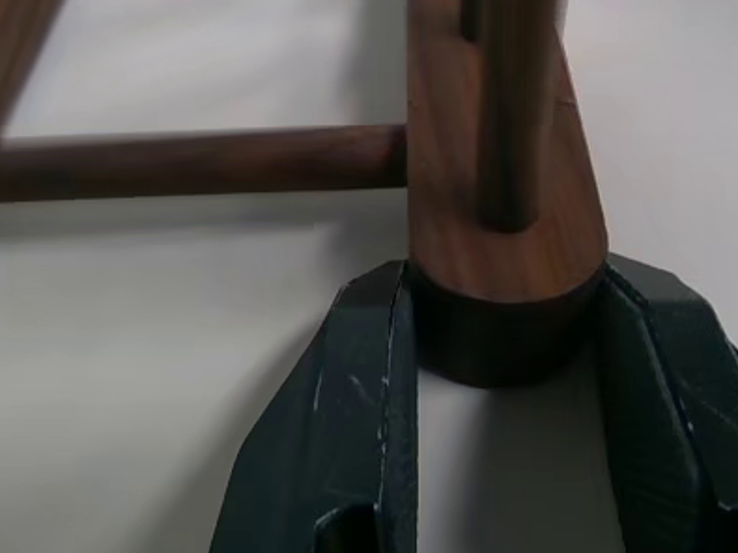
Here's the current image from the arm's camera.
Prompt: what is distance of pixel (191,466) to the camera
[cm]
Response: Roughly 9.6 cm from the viewpoint.

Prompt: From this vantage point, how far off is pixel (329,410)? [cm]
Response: About 6.9 cm.

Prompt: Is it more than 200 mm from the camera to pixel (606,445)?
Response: no

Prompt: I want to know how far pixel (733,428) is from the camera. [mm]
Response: I'd say 62 mm.

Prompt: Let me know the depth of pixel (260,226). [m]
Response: Depth: 0.115 m.

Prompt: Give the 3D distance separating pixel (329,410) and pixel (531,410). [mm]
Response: It's about 39 mm.

